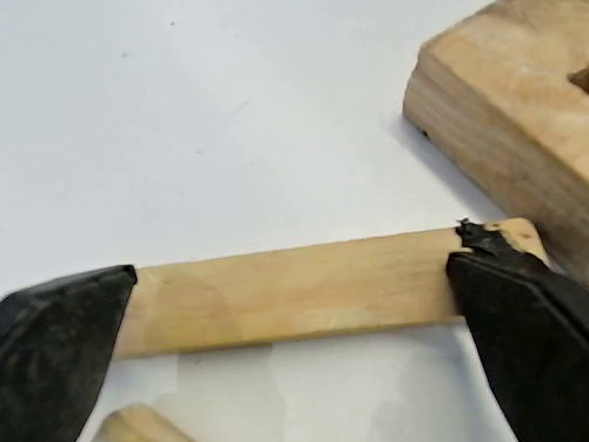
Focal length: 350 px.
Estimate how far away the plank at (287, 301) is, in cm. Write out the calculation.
True size ≈ 2.7 cm
Edge pixels: (281, 250), (292, 338)
Apparent size = √((292 - 281)² + (338 - 250)²) = 89 px
Distance from the camera = focal length × true size / apparent size = 350 × 2.7 / 89 = 10.6 cm
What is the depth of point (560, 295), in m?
0.06
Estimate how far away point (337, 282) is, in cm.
10.6
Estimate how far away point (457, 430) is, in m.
0.10
